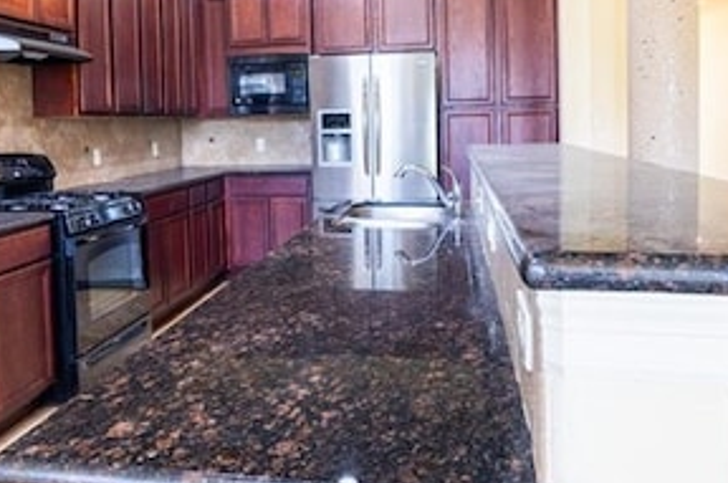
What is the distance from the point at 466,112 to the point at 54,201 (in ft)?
9.48

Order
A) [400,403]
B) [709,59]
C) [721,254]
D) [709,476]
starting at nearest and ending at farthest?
1. [721,254]
2. [709,476]
3. [400,403]
4. [709,59]

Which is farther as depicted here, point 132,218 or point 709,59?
point 709,59

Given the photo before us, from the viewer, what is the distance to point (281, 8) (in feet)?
15.3

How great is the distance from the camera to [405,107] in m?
4.53

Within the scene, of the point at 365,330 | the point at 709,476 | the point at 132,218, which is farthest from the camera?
the point at 132,218

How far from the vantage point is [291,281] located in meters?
1.51

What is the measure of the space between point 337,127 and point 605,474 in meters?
4.20

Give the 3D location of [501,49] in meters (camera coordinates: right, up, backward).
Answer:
(0.99, 1.42, -4.56)

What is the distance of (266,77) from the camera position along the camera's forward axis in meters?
4.81

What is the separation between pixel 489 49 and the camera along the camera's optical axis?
15.0 feet

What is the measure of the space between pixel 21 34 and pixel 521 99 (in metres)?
3.25

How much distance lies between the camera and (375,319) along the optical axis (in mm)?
1258

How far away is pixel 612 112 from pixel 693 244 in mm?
4266

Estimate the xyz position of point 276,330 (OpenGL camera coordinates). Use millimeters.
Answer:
(-163, -151, -1200)

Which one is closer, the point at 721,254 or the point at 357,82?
the point at 721,254

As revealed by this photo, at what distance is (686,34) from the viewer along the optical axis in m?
2.78

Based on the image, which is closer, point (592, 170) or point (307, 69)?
point (592, 170)

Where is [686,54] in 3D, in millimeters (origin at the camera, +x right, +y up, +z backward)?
(1401, 837, -2800)

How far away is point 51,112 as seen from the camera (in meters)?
3.39

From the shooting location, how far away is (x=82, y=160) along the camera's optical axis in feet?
12.9

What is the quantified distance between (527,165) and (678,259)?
3.33 ft

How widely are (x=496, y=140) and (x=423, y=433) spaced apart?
13.4 ft
